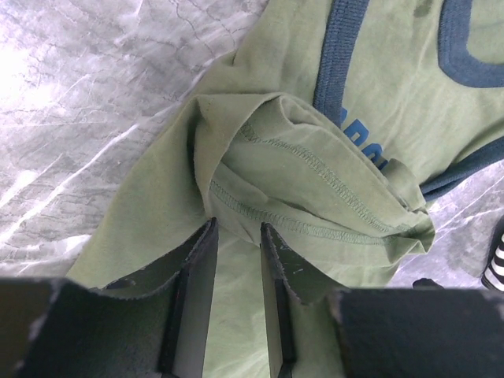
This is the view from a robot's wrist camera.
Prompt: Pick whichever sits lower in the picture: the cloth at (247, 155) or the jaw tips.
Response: The jaw tips.

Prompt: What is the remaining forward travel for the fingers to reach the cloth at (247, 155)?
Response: 1.2 inches forward.

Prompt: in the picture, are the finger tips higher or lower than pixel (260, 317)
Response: Higher.

